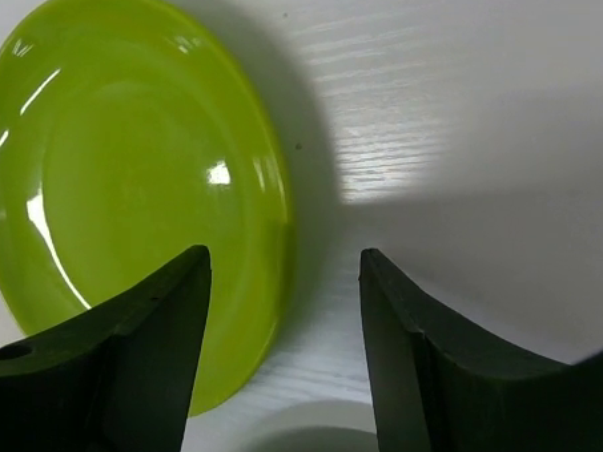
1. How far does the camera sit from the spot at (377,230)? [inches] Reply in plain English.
Seen from the camera, the spot at (377,230) lies at a depth of 5.9 inches.
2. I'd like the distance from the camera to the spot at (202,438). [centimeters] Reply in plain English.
The spot at (202,438) is at a depth of 20.2 centimeters.
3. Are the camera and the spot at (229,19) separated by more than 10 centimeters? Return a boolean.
true
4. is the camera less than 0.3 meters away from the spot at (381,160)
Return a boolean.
true
